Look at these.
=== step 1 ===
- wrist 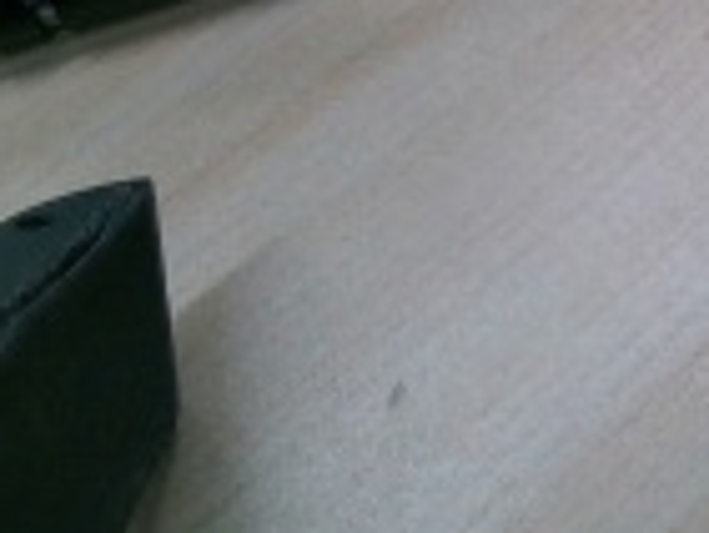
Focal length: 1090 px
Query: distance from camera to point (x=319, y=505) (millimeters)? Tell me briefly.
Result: In camera coordinates, point (x=319, y=505) has a depth of 103 millimetres.
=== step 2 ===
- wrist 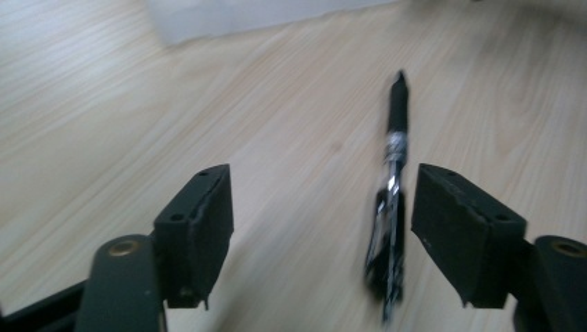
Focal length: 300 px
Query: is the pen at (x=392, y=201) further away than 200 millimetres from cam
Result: No.
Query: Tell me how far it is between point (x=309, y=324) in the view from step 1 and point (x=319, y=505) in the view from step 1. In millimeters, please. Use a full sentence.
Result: The Euclidean distance from point (x=309, y=324) in the view from step 1 to point (x=319, y=505) in the view from step 1 measures 18 millimetres.
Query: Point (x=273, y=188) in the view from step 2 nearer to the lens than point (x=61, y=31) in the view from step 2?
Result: Yes.
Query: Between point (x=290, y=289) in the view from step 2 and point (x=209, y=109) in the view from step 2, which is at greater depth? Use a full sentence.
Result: Of the pair point (x=290, y=289) in the view from step 2 and point (x=209, y=109) in the view from step 2, the one farther out is point (x=209, y=109) in the view from step 2.
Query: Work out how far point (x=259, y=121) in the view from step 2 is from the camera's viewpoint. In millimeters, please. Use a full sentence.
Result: Point (x=259, y=121) in the view from step 2 has a depth from the camera of 164 millimetres.
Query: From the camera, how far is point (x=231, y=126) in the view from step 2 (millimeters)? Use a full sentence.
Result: From the lens, point (x=231, y=126) in the view from step 2 is about 160 millimetres away.
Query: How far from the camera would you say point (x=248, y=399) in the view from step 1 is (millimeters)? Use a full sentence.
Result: Along the camera's viewing axis, point (x=248, y=399) in the view from step 1 is 108 millimetres out.
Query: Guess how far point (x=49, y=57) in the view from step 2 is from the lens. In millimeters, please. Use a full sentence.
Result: Point (x=49, y=57) in the view from step 2 sits 169 millimetres from the camera.
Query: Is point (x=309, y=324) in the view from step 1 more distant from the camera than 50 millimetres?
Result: Yes.
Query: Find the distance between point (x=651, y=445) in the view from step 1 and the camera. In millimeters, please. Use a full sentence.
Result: Point (x=651, y=445) in the view from step 1 is at a depth of 100 millimetres.
